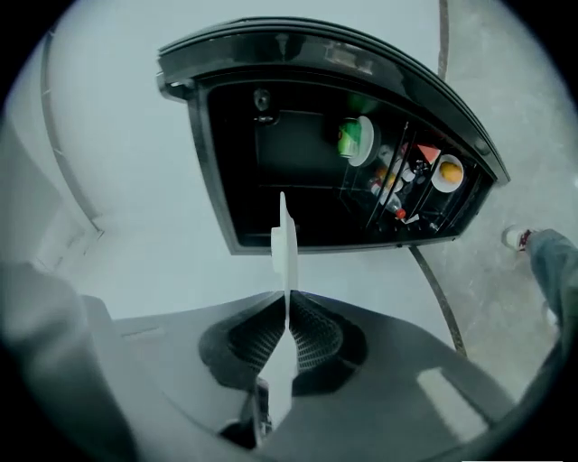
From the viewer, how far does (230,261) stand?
584 millimetres

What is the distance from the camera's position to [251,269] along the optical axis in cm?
57.3

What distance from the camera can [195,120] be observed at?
140 mm

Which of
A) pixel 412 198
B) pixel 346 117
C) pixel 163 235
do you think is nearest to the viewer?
pixel 346 117

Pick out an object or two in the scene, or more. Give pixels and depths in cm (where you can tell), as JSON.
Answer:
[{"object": "cabinet", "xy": [298, 163], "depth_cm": 48.9}, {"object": "plate", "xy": [284, 253]}]

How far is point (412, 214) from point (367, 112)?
363 mm

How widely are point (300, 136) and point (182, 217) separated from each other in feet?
1.998

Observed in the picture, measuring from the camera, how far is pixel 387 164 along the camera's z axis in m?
0.413

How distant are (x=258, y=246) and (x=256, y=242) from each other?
0.048 ft

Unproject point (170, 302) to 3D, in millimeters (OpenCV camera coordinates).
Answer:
(-522, 325, 438)

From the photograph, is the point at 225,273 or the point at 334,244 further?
the point at 225,273

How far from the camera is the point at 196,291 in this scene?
1.624 feet

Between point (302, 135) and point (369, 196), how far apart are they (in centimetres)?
37.5

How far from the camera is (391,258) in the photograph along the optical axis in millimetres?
617

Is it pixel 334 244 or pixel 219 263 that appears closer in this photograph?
pixel 334 244

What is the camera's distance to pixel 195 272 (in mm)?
546

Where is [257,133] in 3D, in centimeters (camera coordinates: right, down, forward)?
(-10.7, -32.7, 40.3)

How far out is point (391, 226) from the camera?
0.409 metres
